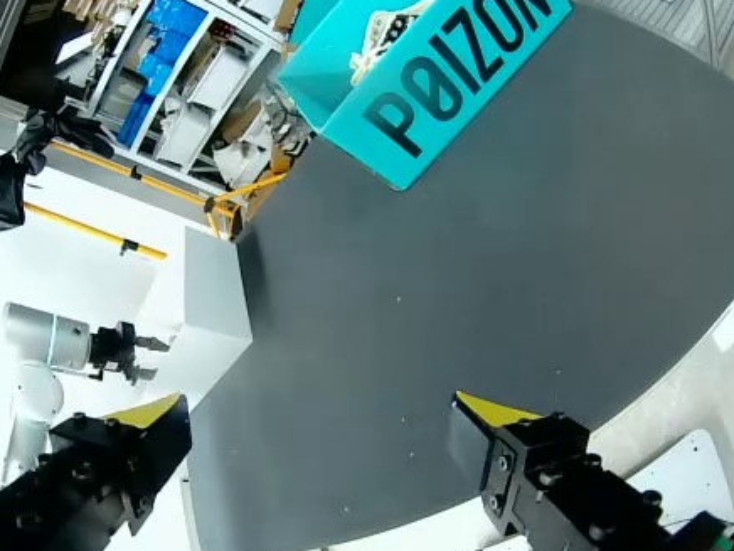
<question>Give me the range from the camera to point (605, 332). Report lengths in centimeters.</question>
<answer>approx. 25.9 centimeters</answer>
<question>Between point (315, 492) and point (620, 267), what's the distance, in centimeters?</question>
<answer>approx. 45.3 centimeters</answer>
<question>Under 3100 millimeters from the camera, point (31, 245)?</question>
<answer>yes</answer>
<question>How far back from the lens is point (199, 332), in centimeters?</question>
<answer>approx. 56.4 centimeters</answer>
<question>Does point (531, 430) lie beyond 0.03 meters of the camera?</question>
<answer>yes</answer>
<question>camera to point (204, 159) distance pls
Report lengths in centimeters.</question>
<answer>approx. 257.7 centimeters</answer>
